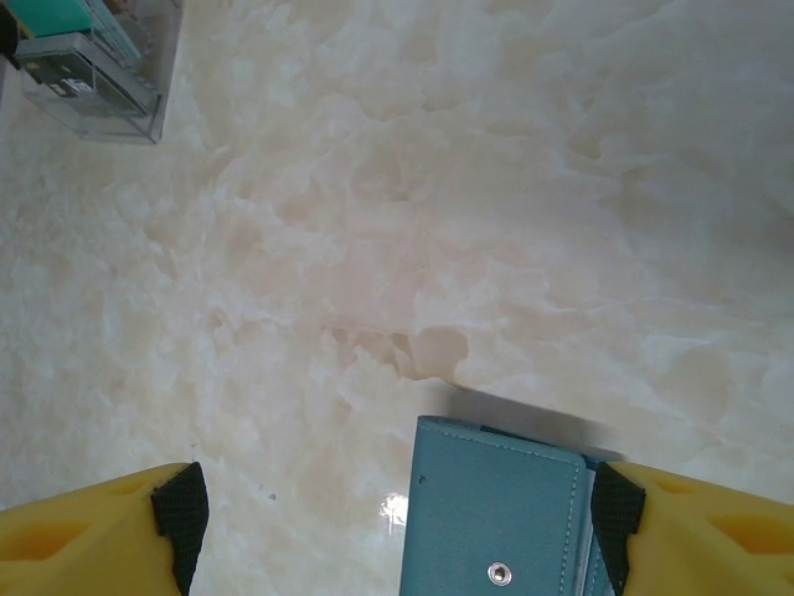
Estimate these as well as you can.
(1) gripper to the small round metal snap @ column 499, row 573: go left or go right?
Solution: Right
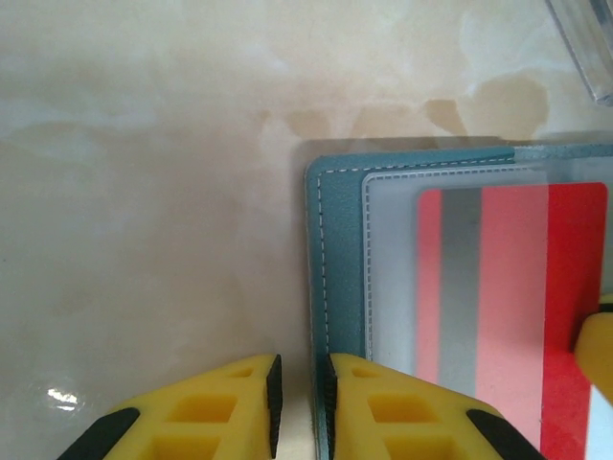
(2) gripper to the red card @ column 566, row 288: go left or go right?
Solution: Right
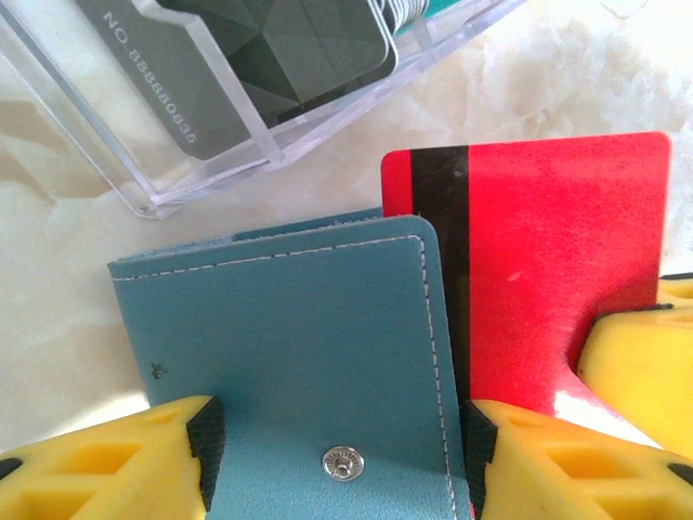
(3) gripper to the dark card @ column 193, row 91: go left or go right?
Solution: Left
